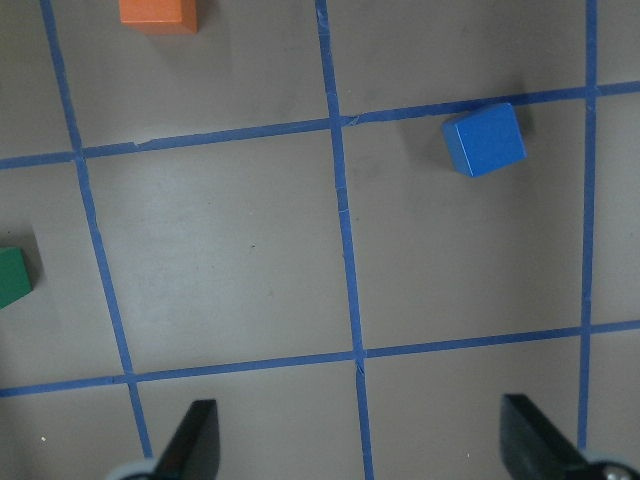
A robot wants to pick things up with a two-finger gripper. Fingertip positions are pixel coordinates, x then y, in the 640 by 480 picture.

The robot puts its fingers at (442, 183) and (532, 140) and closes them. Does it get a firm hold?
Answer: Yes

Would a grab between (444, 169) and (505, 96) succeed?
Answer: Yes

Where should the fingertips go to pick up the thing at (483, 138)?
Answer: [[438, 159], [521, 119]]

